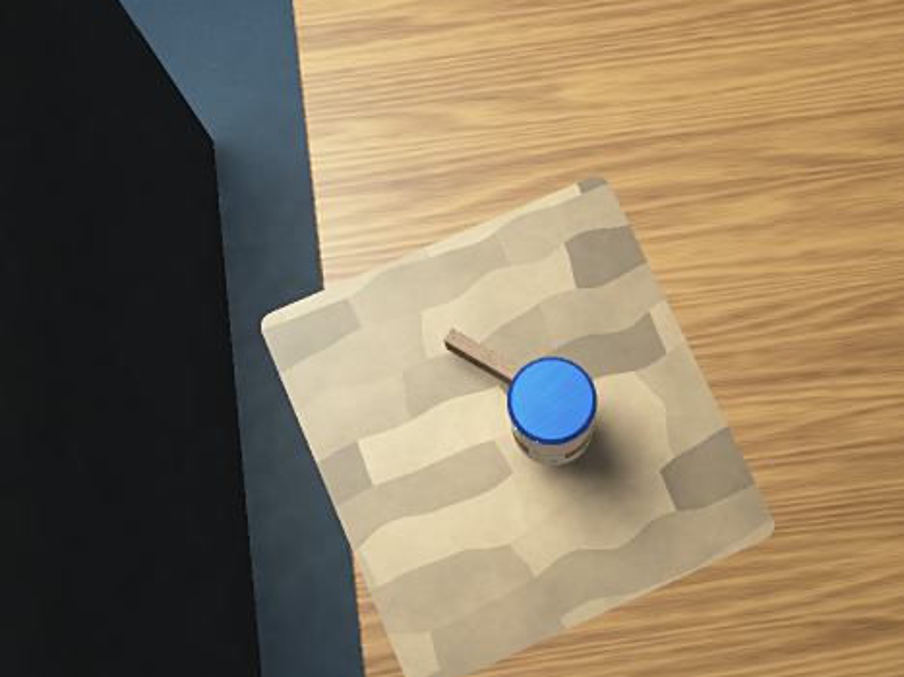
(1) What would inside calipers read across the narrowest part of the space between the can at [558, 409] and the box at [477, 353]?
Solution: 0.9 cm
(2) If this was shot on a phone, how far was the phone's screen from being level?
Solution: 17 degrees
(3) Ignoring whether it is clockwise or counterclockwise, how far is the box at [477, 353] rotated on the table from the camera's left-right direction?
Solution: 32 degrees
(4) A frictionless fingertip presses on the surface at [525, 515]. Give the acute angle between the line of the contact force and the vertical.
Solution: 0 degrees
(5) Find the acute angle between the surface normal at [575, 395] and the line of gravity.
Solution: 0 degrees
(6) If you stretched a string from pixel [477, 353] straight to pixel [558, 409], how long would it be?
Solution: 12.7 cm
